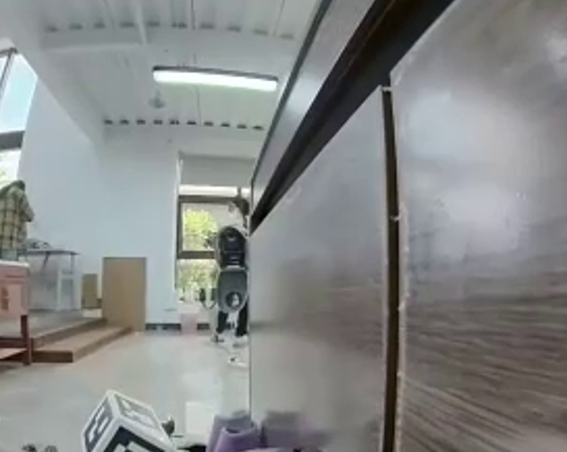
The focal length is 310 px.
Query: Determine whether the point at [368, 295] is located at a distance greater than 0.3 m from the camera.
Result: No
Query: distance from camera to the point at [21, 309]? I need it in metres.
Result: Around 1.875 m.
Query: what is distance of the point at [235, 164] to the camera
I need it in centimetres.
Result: It's about 478.7 cm away.
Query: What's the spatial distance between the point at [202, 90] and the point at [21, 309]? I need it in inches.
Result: Estimated: 118.8 in.
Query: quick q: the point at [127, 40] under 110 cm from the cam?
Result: No
